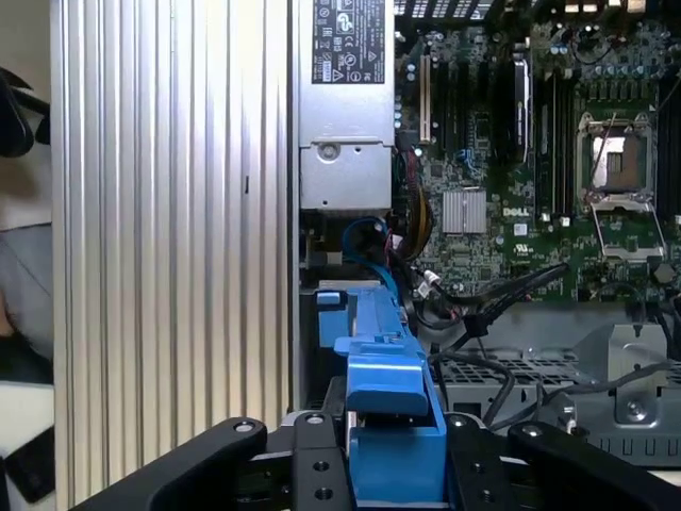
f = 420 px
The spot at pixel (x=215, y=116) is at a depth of 45.5 cm.
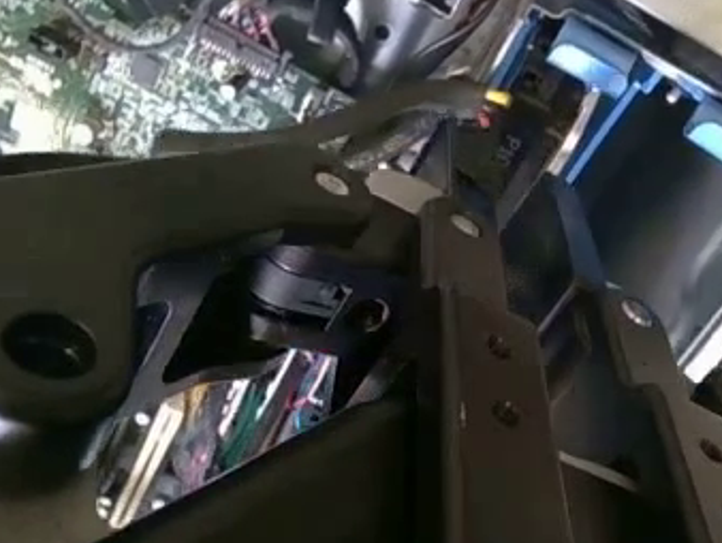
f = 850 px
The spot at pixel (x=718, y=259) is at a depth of 19.4 cm.
